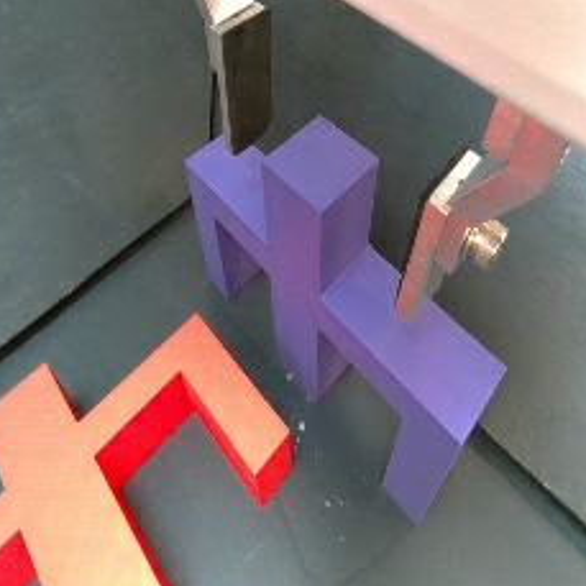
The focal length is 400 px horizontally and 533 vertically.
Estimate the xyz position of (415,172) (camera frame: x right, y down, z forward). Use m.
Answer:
(0.065, -0.048, 0.210)

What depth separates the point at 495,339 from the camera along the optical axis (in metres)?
0.19

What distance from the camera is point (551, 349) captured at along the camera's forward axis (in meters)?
0.18

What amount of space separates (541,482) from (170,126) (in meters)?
0.26

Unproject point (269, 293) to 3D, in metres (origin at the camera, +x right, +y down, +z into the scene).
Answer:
(-0.014, 0.000, 0.245)

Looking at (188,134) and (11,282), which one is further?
(188,134)

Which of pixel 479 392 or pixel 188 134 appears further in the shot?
pixel 188 134

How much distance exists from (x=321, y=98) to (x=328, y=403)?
0.14m

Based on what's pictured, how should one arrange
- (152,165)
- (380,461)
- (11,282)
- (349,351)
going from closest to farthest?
(349,351)
(380,461)
(11,282)
(152,165)

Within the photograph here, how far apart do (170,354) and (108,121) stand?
0.429 ft

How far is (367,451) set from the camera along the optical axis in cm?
19.6

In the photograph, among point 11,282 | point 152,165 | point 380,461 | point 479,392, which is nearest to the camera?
point 479,392

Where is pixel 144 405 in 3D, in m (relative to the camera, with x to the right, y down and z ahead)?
(-0.065, 0.037, 0.176)

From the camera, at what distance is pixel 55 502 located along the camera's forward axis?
0.16m

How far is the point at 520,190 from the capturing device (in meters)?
0.10

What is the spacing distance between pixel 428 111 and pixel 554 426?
5.05 inches

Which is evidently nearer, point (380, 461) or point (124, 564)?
point (124, 564)

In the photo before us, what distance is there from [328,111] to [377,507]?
0.17m

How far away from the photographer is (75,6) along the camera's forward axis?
0.24 m

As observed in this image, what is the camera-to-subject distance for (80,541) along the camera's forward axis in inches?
5.89

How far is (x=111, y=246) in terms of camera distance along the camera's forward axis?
249 mm

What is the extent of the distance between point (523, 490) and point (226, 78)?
18.6 centimetres

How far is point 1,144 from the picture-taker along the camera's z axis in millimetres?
219
